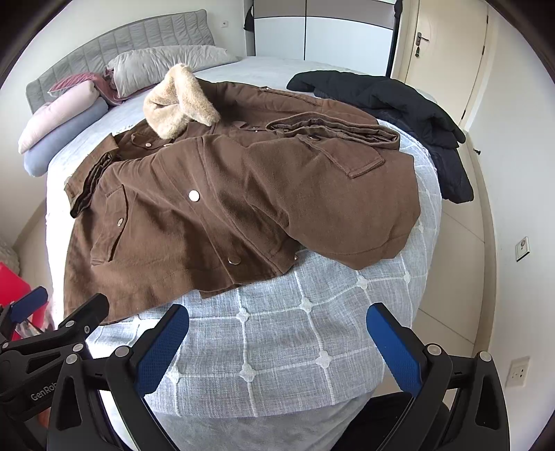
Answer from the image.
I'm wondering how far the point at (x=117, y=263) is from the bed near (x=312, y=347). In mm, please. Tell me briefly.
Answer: About 243 millimeters.
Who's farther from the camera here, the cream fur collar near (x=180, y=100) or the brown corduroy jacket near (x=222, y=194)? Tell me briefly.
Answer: I think the cream fur collar.
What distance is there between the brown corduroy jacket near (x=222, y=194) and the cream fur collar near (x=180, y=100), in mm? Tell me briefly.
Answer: roughly 300 millimeters
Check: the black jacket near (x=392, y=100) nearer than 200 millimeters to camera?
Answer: No.
